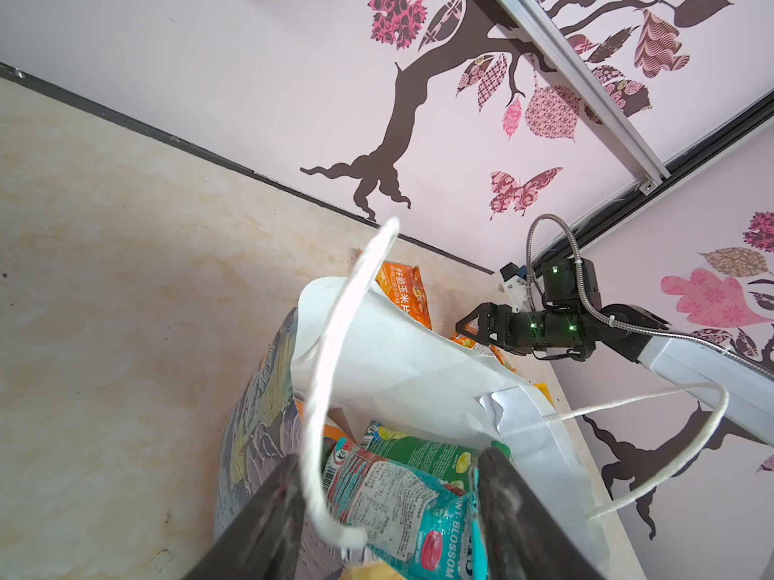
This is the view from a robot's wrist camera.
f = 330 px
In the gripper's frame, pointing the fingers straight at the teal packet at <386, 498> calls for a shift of 0.1 centimeters left and 13.8 centimeters down.
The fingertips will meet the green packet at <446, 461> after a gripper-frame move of 4.7 centimeters right, 15.5 centimeters down and 11.9 centimeters forward.
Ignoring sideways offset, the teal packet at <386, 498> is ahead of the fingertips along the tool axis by 8.1 centimeters.
